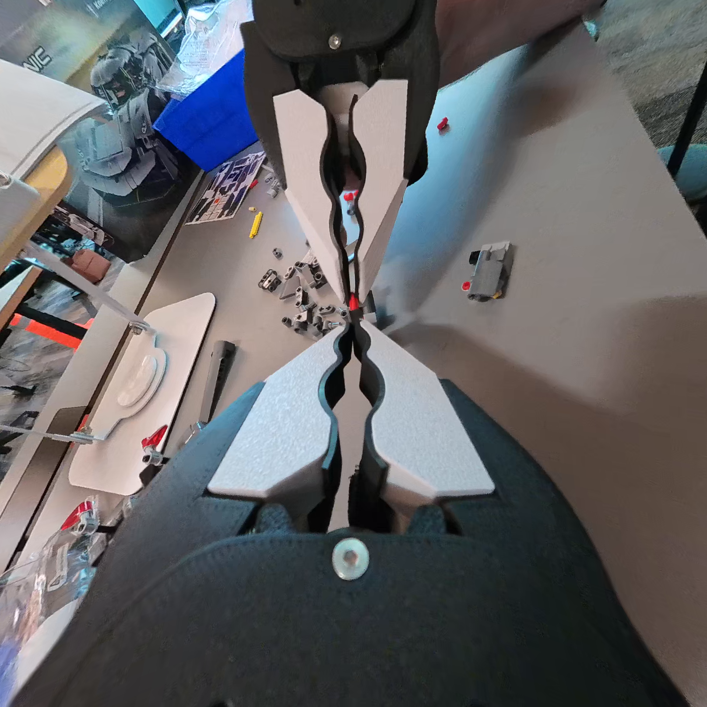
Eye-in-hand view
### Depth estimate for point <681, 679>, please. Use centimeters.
Roughly 9.5 cm.

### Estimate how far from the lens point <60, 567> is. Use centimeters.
Roughly 23.9 cm.

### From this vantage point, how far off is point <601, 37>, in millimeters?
Roughly 1289 mm.

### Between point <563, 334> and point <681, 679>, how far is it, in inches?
Roughly 5.1 in.

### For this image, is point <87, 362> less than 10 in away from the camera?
No.

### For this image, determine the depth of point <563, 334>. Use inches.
Roughly 6.1 in.

